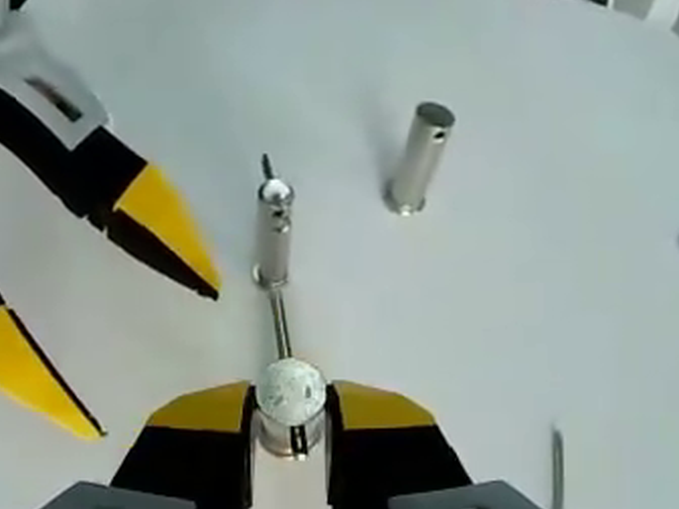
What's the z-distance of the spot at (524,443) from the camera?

roughly 0.18 meters

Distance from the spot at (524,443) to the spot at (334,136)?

roughly 0.21 meters

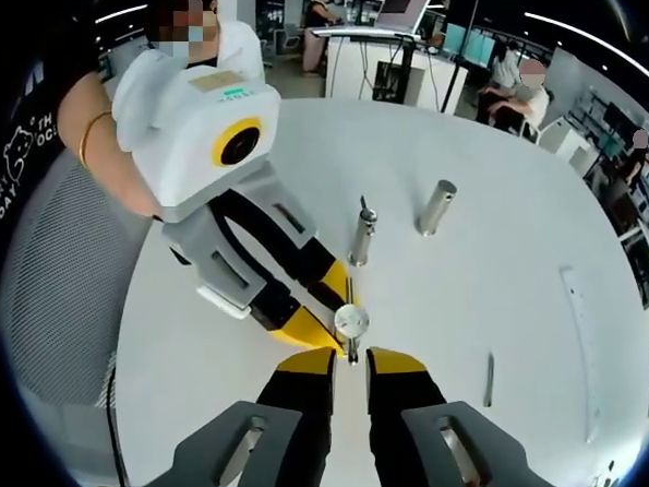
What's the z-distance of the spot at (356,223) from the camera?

roughly 0.24 meters

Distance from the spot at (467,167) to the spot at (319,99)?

roughly 0.34 meters

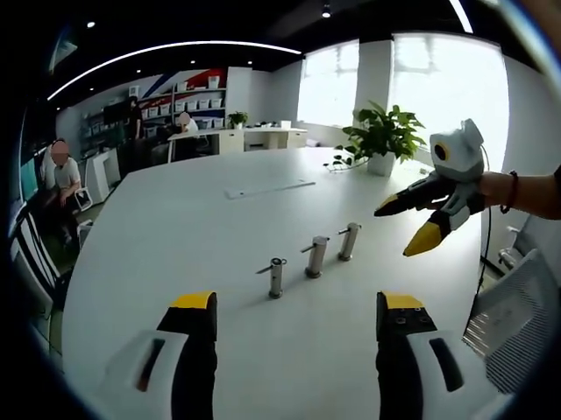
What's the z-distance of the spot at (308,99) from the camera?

roughly 3.81 meters

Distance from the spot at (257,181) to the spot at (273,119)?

roughly 5.41 meters

